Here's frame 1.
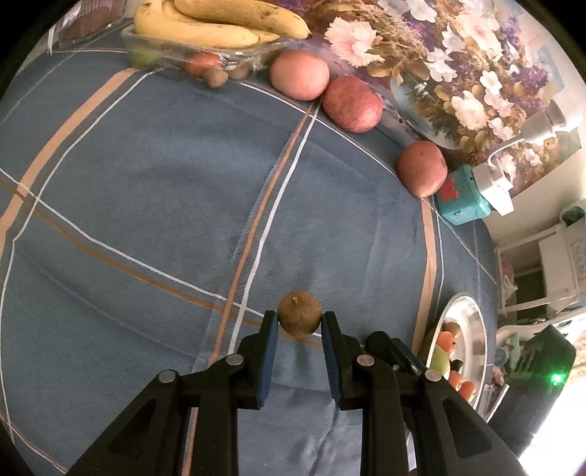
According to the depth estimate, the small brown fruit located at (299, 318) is 11.6 centimeters from the camera.
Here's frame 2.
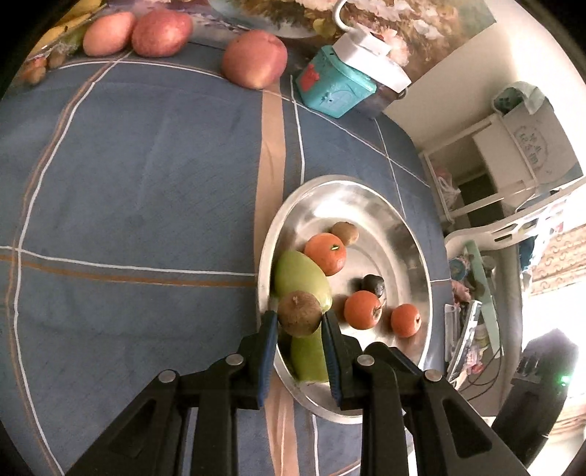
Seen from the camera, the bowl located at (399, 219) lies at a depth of 25.0 centimeters.
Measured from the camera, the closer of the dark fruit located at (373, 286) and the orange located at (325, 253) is the orange.
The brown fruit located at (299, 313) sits 11.8 centimeters from the camera.
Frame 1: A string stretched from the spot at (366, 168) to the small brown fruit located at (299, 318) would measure 20.6 centimeters.
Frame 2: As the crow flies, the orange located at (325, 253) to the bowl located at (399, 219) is 13.2 centimeters.
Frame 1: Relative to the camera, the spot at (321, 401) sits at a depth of 15.4 centimeters.
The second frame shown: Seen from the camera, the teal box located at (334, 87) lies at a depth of 22.4 centimeters.
